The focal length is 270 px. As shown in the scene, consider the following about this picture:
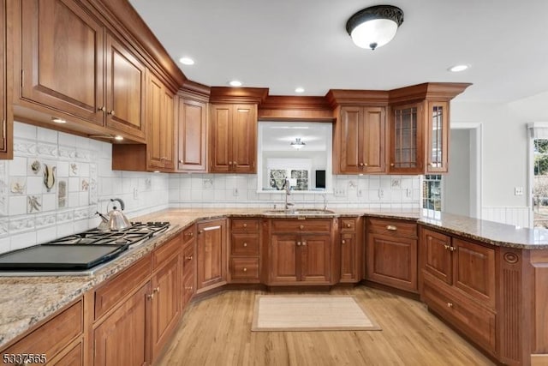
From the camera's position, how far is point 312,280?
3.07 m

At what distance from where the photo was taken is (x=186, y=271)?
2.47 m

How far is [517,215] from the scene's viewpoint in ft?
12.7

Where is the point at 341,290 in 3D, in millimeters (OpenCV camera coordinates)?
(800, 1273, 3156)

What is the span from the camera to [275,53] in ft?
7.77

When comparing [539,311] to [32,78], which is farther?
[539,311]

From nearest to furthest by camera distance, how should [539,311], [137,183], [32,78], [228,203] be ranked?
[32,78] < [539,311] < [137,183] < [228,203]

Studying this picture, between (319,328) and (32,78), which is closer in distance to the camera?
(32,78)

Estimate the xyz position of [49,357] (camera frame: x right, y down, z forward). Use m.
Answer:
(-0.73, 0.56, 0.86)

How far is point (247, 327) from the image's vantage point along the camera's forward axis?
2350mm

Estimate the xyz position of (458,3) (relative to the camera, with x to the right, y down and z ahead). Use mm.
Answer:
(1177, -1141, 1691)

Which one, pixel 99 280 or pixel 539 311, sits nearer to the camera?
pixel 99 280

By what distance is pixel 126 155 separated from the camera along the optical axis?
232cm

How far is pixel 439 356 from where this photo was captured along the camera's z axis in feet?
6.53

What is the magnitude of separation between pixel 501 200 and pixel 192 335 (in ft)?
14.6

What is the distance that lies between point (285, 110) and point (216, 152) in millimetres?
1094

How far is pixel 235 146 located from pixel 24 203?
216cm

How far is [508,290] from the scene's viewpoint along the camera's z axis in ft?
5.92

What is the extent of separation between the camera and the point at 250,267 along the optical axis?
3.12 meters

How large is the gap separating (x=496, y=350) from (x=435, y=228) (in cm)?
99

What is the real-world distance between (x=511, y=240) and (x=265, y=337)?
196cm

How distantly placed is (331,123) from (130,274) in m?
3.11

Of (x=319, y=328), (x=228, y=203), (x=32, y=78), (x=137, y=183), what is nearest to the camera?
(x=32, y=78)
